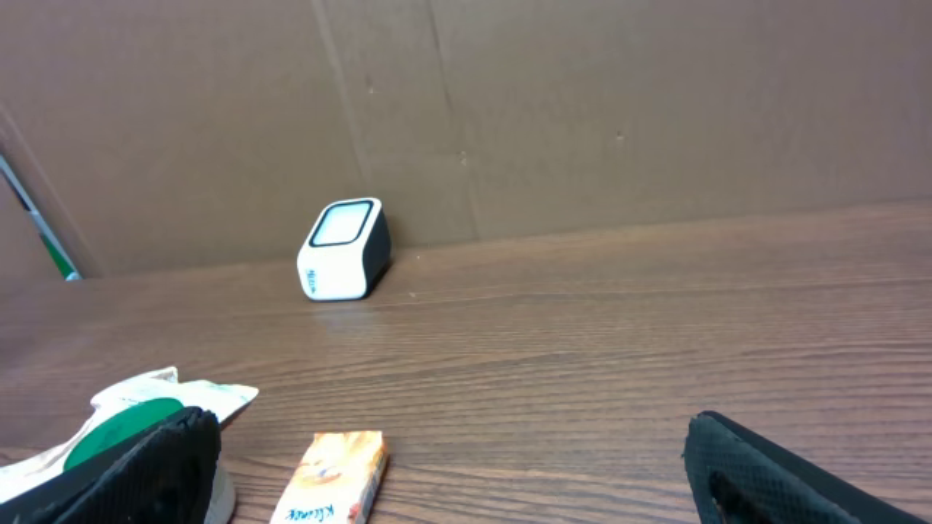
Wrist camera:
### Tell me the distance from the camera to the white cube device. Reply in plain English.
Roughly 22.0 in.

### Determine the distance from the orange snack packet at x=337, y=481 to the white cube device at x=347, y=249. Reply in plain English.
Roughly 12.1 in.

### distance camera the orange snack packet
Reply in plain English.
Its depth is about 11.7 in.

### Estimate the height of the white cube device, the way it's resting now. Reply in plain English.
It stands 3.4 in high.

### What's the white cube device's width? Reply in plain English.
Looks like 4.5 in.

